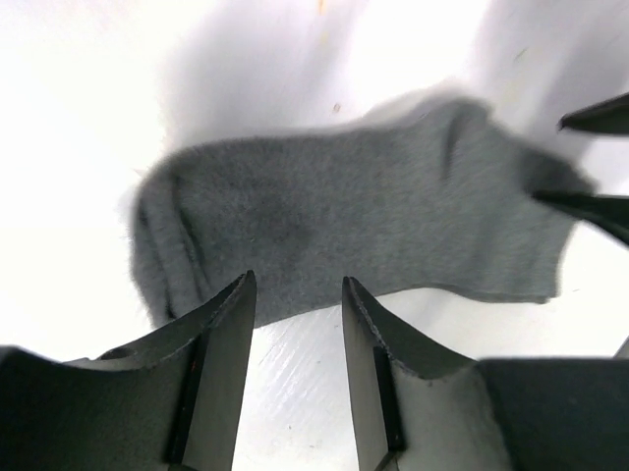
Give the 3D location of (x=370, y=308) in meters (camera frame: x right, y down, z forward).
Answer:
(0.016, 0.020, 0.107)

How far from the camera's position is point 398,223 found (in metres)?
0.20

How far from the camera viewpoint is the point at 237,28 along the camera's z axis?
16.1 centimetres

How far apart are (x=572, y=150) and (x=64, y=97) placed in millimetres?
264

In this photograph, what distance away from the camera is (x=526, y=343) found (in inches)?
10.03

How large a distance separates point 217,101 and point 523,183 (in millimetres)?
175

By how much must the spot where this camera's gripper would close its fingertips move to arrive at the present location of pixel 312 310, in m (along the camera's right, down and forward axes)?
(0.005, 0.021, 0.054)

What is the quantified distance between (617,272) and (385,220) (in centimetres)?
18.6

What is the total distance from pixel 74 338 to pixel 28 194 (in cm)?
6.6

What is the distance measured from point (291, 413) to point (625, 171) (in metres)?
0.26

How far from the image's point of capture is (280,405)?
0.21 meters

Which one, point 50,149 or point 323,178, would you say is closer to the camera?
point 50,149

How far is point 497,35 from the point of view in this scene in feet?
0.64

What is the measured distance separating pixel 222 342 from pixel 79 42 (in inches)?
5.20

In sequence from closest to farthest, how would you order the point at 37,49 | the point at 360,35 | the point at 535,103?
the point at 37,49 < the point at 360,35 < the point at 535,103

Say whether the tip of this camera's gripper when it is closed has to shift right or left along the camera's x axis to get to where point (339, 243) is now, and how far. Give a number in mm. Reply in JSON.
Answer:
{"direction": "right", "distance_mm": 19}

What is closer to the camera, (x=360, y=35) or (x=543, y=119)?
(x=360, y=35)

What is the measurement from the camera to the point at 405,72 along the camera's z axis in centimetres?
18.6

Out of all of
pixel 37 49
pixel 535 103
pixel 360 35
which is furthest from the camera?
pixel 535 103

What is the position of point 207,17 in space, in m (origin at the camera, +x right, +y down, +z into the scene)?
(-0.043, -0.091, 0.157)

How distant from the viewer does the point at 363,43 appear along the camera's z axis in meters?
0.18

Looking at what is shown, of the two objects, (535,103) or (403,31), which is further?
(535,103)

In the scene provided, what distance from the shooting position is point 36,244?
16.0 centimetres

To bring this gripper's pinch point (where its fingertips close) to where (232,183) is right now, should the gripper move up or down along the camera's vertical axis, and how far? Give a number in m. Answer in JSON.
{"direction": "up", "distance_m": 0.043}

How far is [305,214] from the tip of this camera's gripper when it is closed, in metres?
0.05

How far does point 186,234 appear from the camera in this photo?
0.573 ft

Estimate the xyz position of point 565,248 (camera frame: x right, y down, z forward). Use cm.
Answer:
(16.2, 0.7, 24.4)
